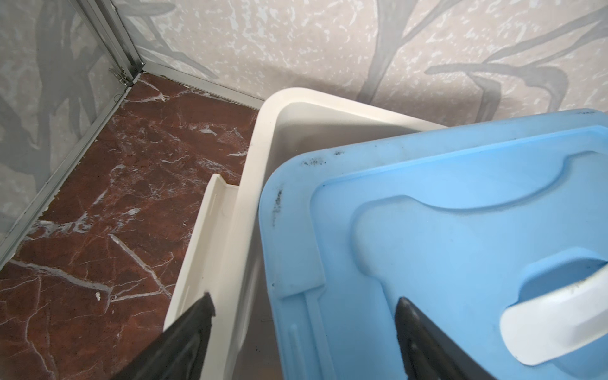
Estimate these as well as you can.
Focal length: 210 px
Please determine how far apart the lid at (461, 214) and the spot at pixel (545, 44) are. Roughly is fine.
26 centimeters
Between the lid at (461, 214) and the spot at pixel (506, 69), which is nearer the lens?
the lid at (461, 214)
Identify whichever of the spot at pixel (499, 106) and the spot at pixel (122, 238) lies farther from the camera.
the spot at pixel (499, 106)
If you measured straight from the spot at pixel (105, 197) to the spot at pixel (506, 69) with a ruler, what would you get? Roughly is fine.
52 centimeters
